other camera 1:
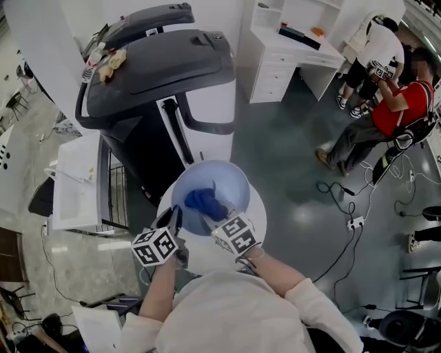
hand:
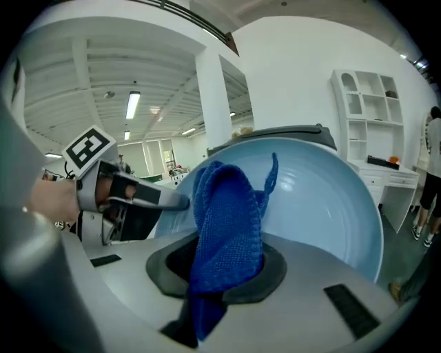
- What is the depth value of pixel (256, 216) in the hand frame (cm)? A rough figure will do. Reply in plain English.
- The depth is 7 cm.
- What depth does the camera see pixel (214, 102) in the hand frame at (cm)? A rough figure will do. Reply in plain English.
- Roughly 99 cm from the viewpoint.
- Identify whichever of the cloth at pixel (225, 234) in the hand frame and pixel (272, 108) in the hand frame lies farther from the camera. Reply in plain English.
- Pixel (272, 108) in the hand frame sits farther back.
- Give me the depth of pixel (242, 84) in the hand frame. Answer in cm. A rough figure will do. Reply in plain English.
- Estimated at 178 cm.
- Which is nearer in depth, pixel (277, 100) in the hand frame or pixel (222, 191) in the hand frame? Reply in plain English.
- Pixel (222, 191) in the hand frame is closer to the camera.
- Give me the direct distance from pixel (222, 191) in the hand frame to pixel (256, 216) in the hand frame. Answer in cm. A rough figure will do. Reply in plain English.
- approx 3 cm
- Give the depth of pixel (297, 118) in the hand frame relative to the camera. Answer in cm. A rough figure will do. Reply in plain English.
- About 121 cm.
